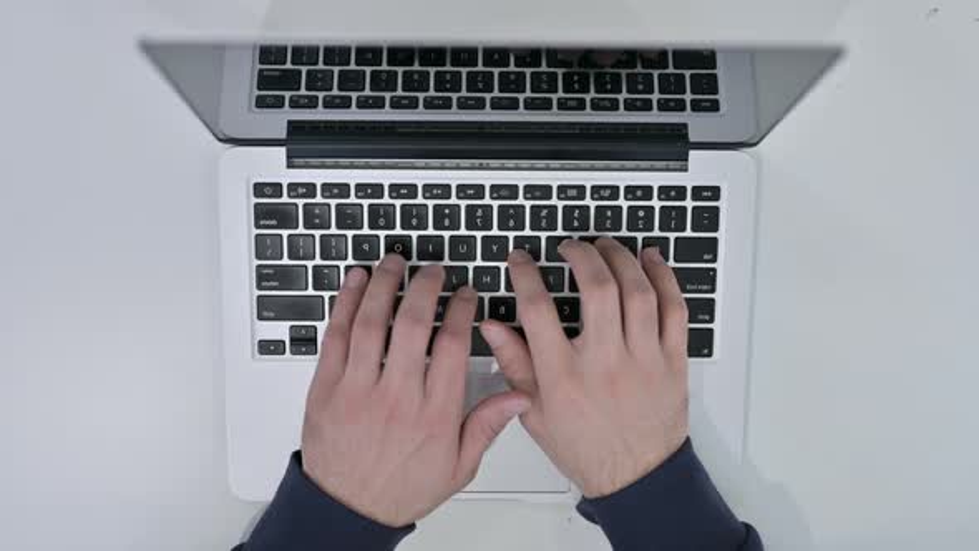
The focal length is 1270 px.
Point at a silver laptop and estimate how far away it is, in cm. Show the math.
Location: (477, 199)
Edge pixels: (223, 224), (755, 175)
Span in the image = sqrt((755 - 223)^2 + (224 - 175)^2) = 534 px
True span ≈ 31.8 cm
Distance = focal length * true span / span in the image = 1270 * 31.8 / 534 = 75.6 cm
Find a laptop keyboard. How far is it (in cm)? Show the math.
Location: (465, 246)
Edge pixels: (253, 253), (720, 233)
Span in the image = sqrt((720 - 253)^2 + (253 - 233)^2) = 467 px
True span ≈ 28.0 cm
Distance = focal length * true span / span in the image = 1270 * 28.0 / 467 = 76.1 cm
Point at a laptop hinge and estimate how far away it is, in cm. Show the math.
Location: (488, 145)
Edge pixels: (286, 141), (687, 148)
Span in the image = sqrt((687 - 286)^2 + (148 - 141)^2) = 401 px
True span ≈ 23.6 cm
Distance = focal length * true span / span in the image = 1270 * 23.6 / 401 = 74.7 cm
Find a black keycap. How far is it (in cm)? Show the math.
Location: (291, 307)
Edge pixels: (258, 307), (322, 309)
Span in the image = sqrt((322 - 258)^2 + (309 - 307)^2) = 64 px
True span ≈ 3.9 cm
Distance = focal length * true span / span in the image = 1270 * 3.9 / 64 = 77.4 cm
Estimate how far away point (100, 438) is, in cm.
80.8
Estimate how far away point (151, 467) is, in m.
0.813
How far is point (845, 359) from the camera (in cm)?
80.1
